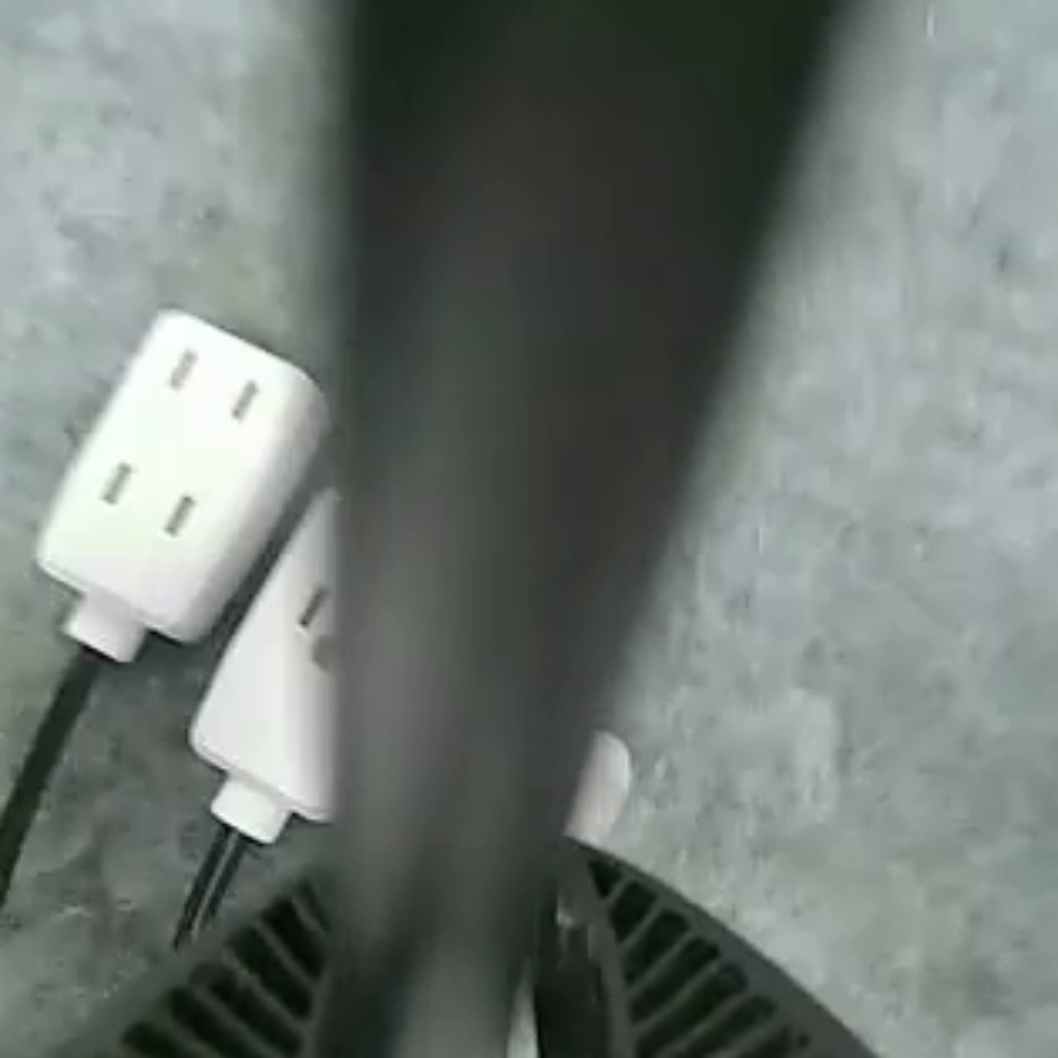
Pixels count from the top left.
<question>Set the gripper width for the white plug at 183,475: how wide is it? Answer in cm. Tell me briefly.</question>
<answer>Around 3.2 cm, I'd say.</answer>
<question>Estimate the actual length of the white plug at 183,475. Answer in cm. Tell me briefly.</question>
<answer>Probably 5.7 cm.</answer>
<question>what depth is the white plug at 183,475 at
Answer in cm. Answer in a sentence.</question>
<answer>I'd say 24.8 cm.</answer>
